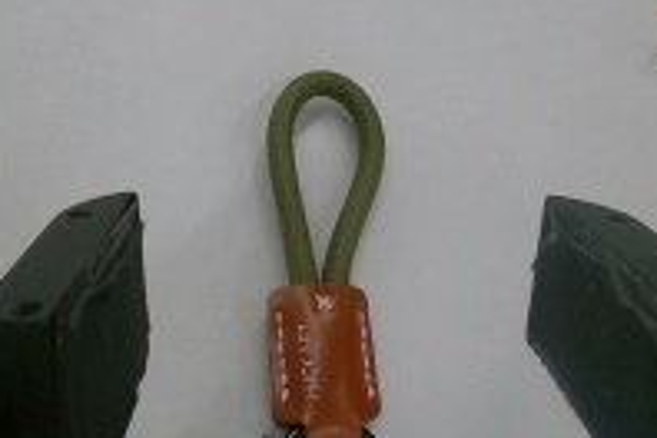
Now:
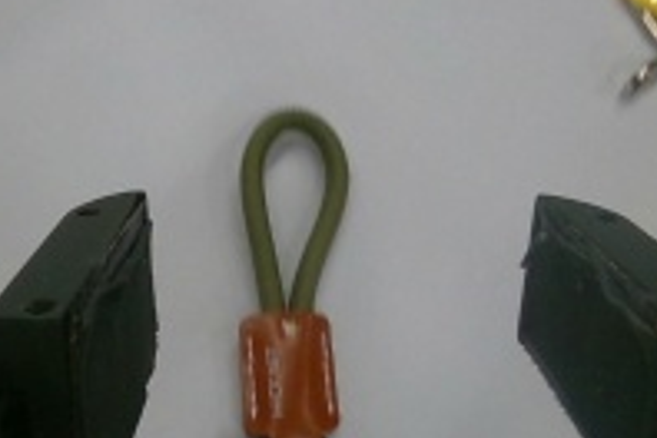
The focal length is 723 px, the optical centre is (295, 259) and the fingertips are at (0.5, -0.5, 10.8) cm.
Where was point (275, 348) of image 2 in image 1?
[309, 324]
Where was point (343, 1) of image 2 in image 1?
out of view
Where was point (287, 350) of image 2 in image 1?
[321, 326]
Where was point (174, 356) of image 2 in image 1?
[191, 334]
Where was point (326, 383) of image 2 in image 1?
[365, 365]
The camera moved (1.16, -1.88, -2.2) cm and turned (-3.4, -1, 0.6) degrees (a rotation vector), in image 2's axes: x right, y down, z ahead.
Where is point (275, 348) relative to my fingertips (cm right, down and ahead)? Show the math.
In image 1: (309, 324)
Lens distortion: small
With the camera's turn undone = (309, 324) rotated by (3.4, 1, -0.6) degrees = (322, 281)
Disparity in y = 281 - 348 = -67 px
Pixels from centre = 281 - 259 = 22 px
Depth = (focal length * move down - pixels from centre * move ahead) / disparity = (723 * (-1.88) - 22 * (-2.2)) / (-67) = (-1359.24 - (-48.4)) / (-67) = -1310.84 / (-67) = 19.6 cm
Right of the camera = (x - centre x) * depth / focal length = (275 - 295) * 19.6 / 723 = -0.5 cm
Down from the camera = (y - centre y) * depth / focal length = (348 - 259) * 19.6 / 723 = 2.4 cm
Offset = (right, down, depth) - fingertips = (-0.5, 2.4, 19.6) - (0.5, -0.5, 10.8) = (-1.0, 2.9, 8.8) cm
Between the fingers? no
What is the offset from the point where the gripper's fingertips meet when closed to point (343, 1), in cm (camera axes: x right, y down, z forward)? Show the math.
In image 1: out of view, so can't triangulate
Depth: about 24.9 cm
Right of the camera = (x - centre x) * depth / focal length = (343 - 295) * 24.9 / 723 = 1.7 cm
Down from the camera = (y - centre y) * depth / focal length = (1 - 259) * 24.9 / 723 = -8.9 cm
Offset = (right, down, depth) - fingertips = (1.7, -8.9, 24.9) - (0.5, -0.5, 10.8) = (1.2, -8.4, 14.1) cm
Between the fingers? no
